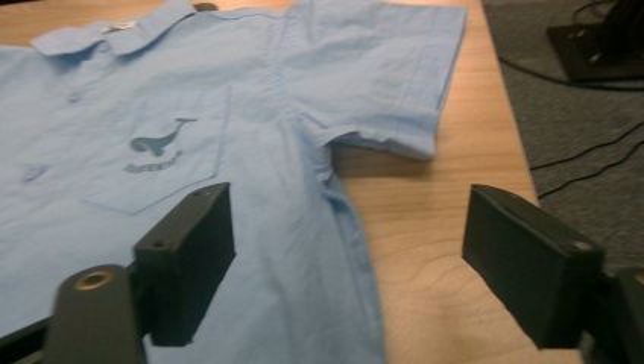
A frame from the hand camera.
Estimate how far the point at 517,64 lies from the chest pocket seen at 163,155 in the physical scene. Roughly is fine.
=> 122 centimeters
Is the chest pocket seen at 163,155 or the point at 64,21 the nearer one?
=> the chest pocket seen at 163,155
Give me the depth of the point at 596,84. Roughly is fine.
=> 99 centimeters
